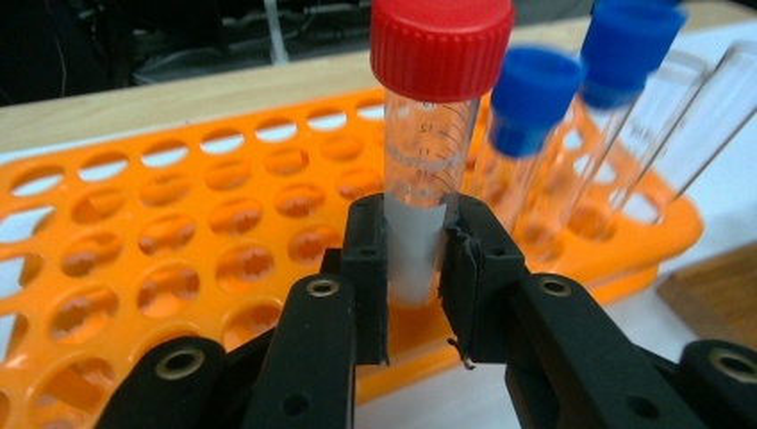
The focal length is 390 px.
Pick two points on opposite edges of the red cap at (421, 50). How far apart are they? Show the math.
Physical span ~ 1.7 cm
Endpoints: (372, 50), (504, 50)
Span in the image = 504 - 372 = 132 px
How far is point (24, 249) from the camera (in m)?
0.124
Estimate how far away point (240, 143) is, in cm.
16.3
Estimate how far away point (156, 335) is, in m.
0.105
